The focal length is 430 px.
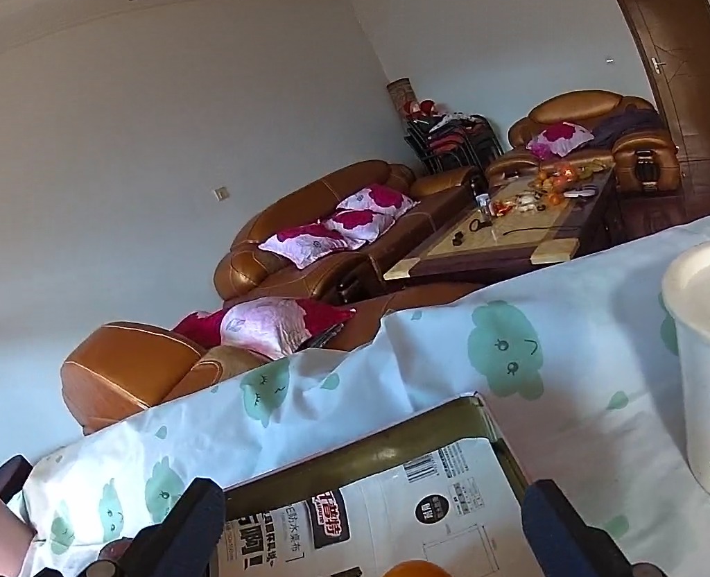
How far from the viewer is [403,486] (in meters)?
0.23

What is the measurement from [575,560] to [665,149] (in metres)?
3.27

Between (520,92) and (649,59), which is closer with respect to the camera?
(649,59)

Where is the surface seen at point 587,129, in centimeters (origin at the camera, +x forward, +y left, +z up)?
(294.9, -184.5, 138.8)

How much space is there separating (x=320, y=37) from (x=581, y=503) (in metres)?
4.49

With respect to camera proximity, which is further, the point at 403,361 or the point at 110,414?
the point at 110,414

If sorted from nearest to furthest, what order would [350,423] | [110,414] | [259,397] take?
[350,423] < [259,397] < [110,414]

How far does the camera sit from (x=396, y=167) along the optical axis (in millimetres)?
3766

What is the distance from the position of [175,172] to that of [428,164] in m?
2.42

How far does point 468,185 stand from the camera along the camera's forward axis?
10.843ft

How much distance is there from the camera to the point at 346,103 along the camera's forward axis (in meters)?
3.84

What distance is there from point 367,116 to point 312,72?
715mm

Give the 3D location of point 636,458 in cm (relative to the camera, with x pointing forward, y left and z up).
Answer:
(17.0, -14.5, -8.0)

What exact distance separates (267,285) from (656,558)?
234.7cm

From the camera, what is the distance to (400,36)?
401.5 centimetres

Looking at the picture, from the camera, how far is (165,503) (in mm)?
291

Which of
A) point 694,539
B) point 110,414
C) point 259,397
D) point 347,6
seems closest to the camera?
point 694,539

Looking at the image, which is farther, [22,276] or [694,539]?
[22,276]

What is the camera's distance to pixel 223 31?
2985 millimetres

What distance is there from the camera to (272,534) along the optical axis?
228mm

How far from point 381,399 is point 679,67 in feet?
14.05

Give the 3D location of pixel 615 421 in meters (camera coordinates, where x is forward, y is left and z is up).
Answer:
(0.197, -0.145, -0.068)

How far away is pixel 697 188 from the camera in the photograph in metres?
2.38
